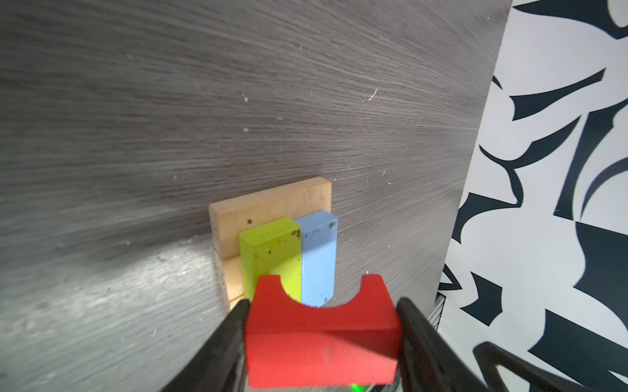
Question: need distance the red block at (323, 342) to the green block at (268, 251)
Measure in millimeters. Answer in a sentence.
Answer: The segment joining the red block at (323, 342) and the green block at (268, 251) has a length of 49 mm.

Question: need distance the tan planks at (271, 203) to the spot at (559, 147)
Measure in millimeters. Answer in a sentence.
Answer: The segment joining the tan planks at (271, 203) and the spot at (559, 147) has a length of 507 mm.

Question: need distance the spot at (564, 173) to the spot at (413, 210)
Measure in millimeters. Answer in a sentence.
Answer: The segment joining the spot at (564, 173) and the spot at (413, 210) has a length of 309 mm.

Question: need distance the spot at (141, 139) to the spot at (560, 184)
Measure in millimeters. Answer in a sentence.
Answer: The segment joining the spot at (141, 139) and the spot at (560, 184) has a length of 567 mm.

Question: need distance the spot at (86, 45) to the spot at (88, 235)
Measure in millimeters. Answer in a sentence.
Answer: The segment joining the spot at (86, 45) and the spot at (88, 235) has a length of 63 mm.

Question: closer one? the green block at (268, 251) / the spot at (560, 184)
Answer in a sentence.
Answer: From the camera's viewpoint, the closer of the green block at (268, 251) and the spot at (560, 184) is the green block at (268, 251).

